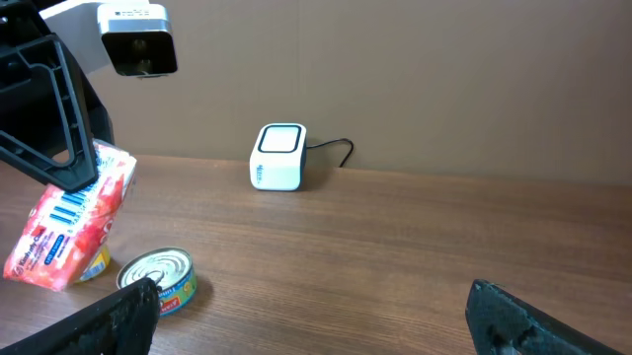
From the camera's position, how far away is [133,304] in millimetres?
82

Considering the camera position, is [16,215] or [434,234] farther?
[16,215]

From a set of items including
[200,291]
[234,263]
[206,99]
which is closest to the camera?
[200,291]

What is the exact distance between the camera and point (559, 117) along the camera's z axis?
20.86 inches

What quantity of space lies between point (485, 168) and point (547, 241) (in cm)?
21.3

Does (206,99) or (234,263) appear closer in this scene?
(234,263)

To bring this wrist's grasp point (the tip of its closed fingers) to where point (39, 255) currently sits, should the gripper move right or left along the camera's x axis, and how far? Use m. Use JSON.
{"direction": "left", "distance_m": 0.125}

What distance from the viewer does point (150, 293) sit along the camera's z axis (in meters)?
0.091

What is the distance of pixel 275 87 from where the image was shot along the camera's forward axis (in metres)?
0.630

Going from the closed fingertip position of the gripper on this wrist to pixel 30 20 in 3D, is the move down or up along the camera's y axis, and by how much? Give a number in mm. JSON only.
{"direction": "up", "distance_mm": 115}

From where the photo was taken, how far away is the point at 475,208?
1.588 ft

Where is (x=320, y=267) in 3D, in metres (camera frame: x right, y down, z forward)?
(0.009, 0.108, 0.378)

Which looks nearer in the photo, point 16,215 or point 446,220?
point 446,220

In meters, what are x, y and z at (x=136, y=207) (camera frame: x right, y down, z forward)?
(-0.292, 0.052, 0.528)

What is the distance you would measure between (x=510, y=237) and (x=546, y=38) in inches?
12.52

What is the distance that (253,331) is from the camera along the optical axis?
0.298 metres

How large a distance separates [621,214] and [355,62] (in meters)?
0.465

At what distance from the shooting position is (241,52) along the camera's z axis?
0.616 m

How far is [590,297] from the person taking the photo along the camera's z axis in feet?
1.057

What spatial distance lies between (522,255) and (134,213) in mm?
555

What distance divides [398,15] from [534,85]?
0.823 feet

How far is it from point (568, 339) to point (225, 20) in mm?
663

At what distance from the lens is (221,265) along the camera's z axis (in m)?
0.386

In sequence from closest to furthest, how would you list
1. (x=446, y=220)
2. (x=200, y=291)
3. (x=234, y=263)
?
(x=200, y=291)
(x=234, y=263)
(x=446, y=220)

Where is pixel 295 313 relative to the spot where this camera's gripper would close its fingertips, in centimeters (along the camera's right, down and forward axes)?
(-1.7, 10.1, 22.3)

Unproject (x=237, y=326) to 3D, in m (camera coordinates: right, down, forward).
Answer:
(-0.072, 0.144, 0.304)

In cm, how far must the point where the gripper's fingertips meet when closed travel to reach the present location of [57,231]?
13.1
